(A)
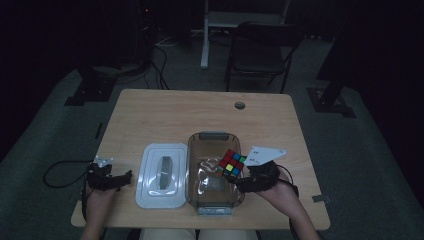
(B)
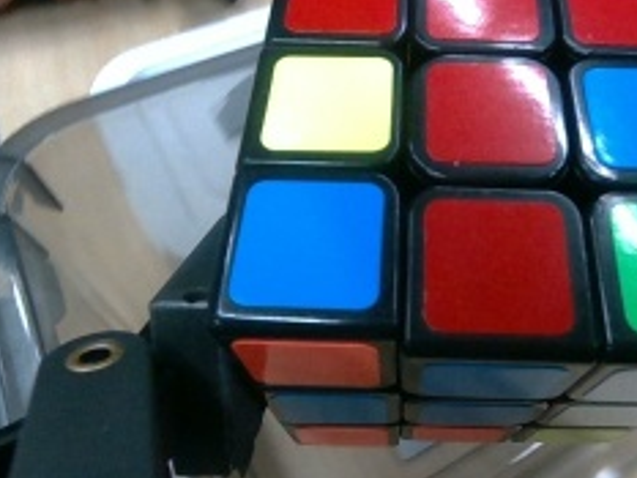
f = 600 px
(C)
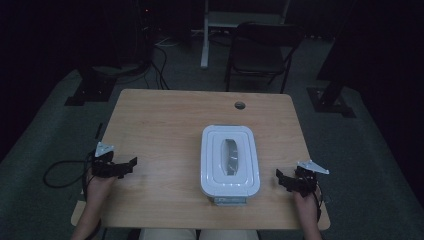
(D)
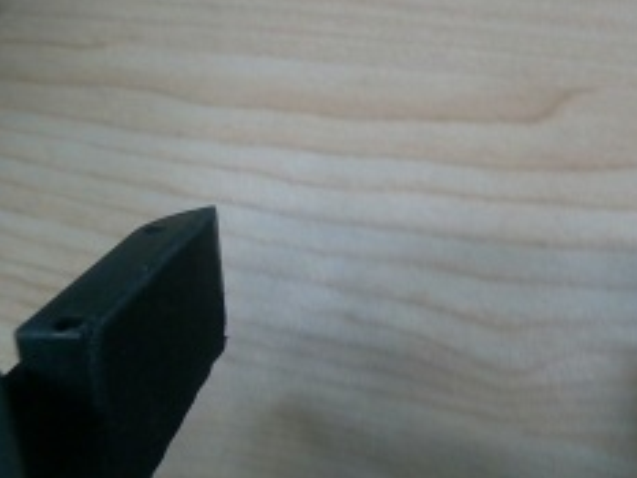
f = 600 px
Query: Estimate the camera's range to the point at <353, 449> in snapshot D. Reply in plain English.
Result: The camera is 4.2 in from the point at <353, 449> in snapshot D.
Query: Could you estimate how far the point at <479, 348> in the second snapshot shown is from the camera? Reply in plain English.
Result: The camera is 2.5 in from the point at <479, 348> in the second snapshot shown.
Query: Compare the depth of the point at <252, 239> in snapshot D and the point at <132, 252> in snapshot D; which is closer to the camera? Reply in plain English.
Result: The point at <132, 252> in snapshot D is closest.
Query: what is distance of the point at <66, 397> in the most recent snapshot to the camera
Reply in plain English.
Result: About 2.6 in.
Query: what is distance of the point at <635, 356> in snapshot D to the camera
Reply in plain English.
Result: That's 4.1 in.
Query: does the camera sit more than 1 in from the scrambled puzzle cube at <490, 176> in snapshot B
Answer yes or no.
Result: yes
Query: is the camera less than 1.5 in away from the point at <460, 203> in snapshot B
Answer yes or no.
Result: no
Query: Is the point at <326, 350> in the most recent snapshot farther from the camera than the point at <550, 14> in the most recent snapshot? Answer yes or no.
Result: no
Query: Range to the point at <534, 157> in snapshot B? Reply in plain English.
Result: Roughly 2.9 in.
